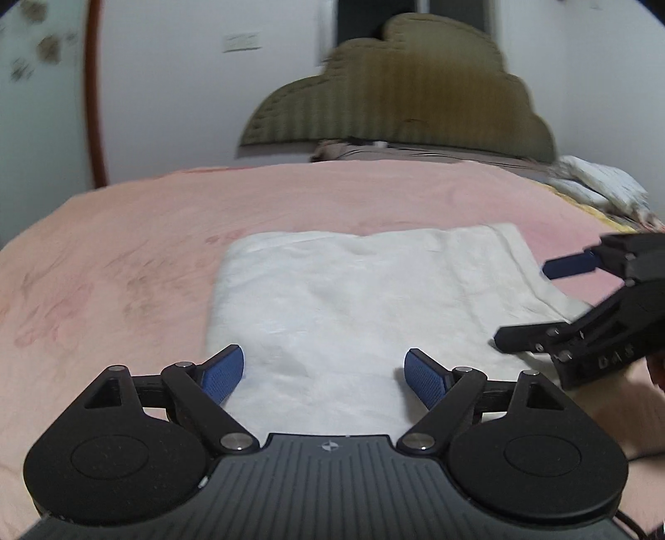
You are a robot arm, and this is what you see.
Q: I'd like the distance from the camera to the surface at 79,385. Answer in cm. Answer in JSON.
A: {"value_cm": 16.1}
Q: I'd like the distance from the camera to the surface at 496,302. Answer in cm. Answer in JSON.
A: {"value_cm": 21.0}
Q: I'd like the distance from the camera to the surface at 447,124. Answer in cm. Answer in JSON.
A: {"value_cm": 151.1}
